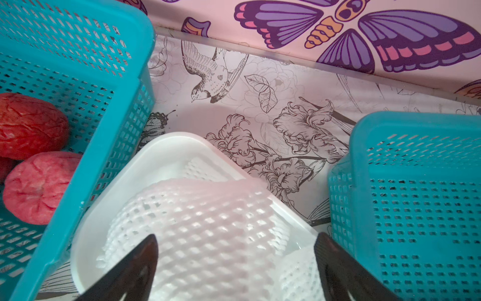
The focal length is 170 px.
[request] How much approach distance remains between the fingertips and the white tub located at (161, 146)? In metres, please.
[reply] 0.095 m
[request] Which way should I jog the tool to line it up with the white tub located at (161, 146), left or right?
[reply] Left
